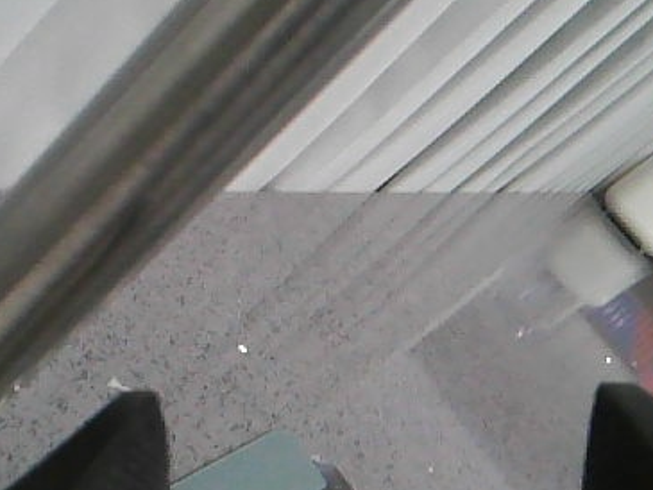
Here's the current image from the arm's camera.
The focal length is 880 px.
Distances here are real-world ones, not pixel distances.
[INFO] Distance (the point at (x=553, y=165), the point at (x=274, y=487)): 991 mm.
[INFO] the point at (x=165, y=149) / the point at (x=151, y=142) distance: 2 mm.
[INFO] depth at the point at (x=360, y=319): 588 mm.
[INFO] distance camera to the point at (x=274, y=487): 398 mm.
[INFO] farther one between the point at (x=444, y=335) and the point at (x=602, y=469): The point at (x=444, y=335).
